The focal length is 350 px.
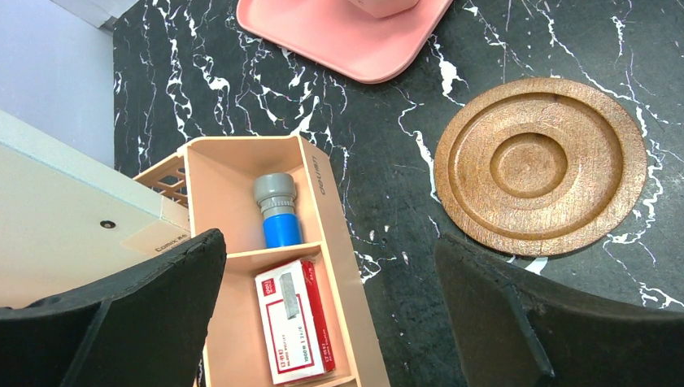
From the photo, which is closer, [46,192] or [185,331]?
[185,331]

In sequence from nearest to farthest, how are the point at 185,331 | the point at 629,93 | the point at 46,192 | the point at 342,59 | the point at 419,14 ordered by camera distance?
the point at 185,331, the point at 46,192, the point at 629,93, the point at 419,14, the point at 342,59

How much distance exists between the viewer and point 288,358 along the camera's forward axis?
21.1cm

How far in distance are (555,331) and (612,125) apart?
0.173 meters

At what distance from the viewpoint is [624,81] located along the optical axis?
0.672 ft

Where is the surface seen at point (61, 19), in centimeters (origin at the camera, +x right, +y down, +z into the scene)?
(-40.7, -25.3, 49.7)

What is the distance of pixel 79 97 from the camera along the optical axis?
18.56 inches

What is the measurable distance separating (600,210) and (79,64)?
0.630m

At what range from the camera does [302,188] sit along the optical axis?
0.915 feet

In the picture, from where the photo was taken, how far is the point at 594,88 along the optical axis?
0.211 meters

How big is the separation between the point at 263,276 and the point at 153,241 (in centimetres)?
7.5

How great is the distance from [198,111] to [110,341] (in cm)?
34.1

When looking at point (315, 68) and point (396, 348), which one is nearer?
point (396, 348)

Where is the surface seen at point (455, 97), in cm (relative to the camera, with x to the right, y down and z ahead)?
(8.0, -6.8, 24.8)

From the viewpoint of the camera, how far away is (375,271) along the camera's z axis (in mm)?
244

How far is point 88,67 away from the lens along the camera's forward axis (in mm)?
501

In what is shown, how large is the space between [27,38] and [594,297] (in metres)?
0.628

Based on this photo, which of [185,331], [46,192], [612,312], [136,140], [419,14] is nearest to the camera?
[612,312]

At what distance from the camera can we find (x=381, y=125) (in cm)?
27.0

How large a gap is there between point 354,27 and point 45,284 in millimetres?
310

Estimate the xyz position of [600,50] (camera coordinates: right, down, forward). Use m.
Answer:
(0.157, -0.087, 0.215)

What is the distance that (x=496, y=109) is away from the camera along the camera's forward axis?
225 millimetres

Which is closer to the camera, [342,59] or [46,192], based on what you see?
[46,192]
